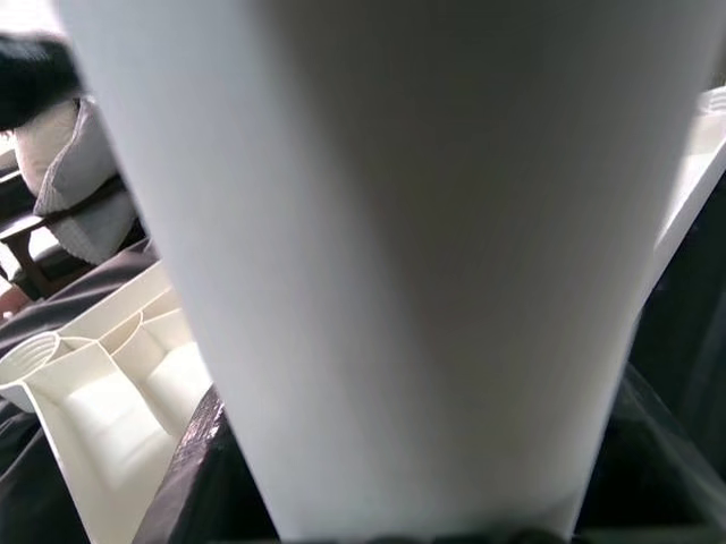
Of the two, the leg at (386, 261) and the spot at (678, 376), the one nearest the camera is the leg at (386, 261).
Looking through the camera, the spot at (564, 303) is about 5.1 centimeters away.
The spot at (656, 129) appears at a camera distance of 4.6 centimeters.
